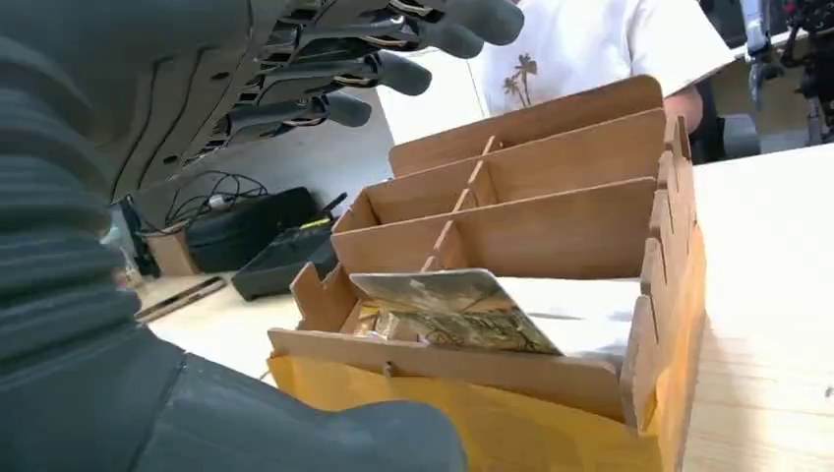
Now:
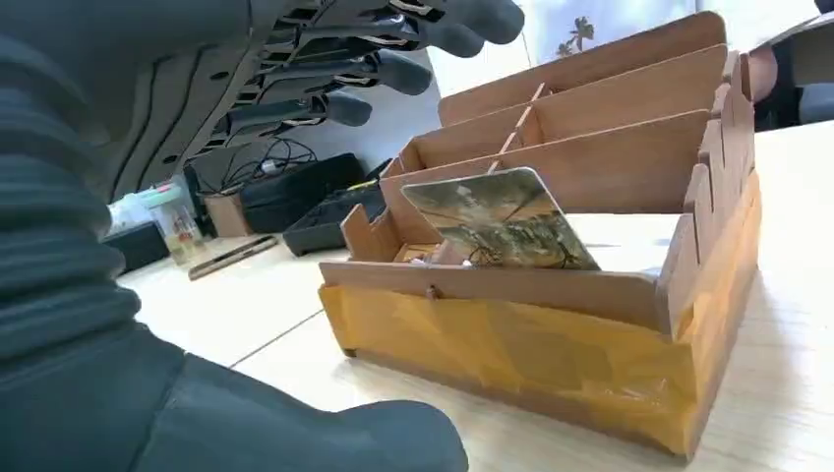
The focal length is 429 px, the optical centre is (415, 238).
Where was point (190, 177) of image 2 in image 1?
[129, 216]
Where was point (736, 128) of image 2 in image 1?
[679, 192]
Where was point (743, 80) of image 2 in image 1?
[681, 142]
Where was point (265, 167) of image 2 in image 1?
[212, 202]
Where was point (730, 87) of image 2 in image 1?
[672, 154]
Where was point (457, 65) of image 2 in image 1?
[407, 104]
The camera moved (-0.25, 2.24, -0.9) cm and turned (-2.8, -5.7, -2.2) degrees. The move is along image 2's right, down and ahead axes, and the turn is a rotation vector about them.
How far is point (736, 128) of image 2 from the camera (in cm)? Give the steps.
Match in image 1: (679, 192)
Lens distortion: small
Without the rotation = (679, 192) rotated by (2.8, 5.7, 2.2) degrees = (746, 178)
Shift in y = 178 − 128 = 50 px
Pixels from centre = 178 − 238 = -60 px
Depth = (focal length × move down − pixels from centre × move ahead) / shift = (429 × 2.24 − (-60) × (-0.9)) / 50 = (960.96 − 54) / 50 = 906.96 / 50 = 18.1 cm
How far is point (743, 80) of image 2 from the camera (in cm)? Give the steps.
Match in image 1: (681, 142)
Lens distortion: small
Without the rotation = (681, 142) rotated by (2.8, 5.7, 2.2) degrees = (752, 124)
Shift in y = 124 − 80 = 44 px
Pixels from centre = 124 − 238 = -114 px
Depth = (focal length × move down − pixels from centre × move ahead) / shift = (429 × 2.24 − (-114) × (-0.9)) / 44 = (960.96 − 102.6) / 44 = 858.36 / 44 = 19.5 cm
